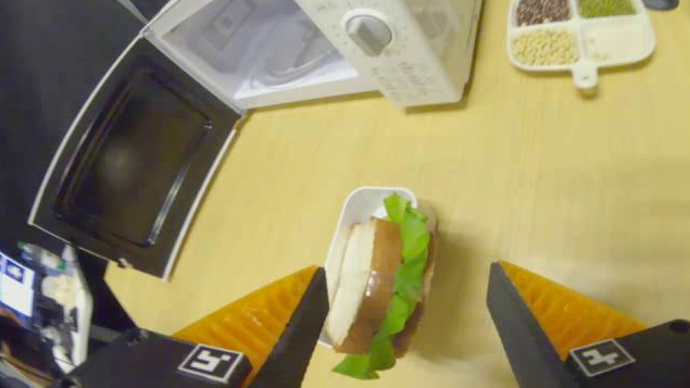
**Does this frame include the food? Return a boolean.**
true

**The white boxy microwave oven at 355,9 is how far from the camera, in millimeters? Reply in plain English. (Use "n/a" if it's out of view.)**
Along the camera's viewing axis, the white boxy microwave oven at 355,9 is 228 millimeters out.

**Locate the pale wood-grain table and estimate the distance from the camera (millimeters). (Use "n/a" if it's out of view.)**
672,170, 170 millimeters

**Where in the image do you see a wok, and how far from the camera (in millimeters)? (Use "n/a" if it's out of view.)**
n/a

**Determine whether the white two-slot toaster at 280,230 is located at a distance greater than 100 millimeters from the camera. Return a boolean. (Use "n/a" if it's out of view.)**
n/a

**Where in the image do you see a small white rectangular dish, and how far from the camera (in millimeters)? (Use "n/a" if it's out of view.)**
369,201, 288 millimeters

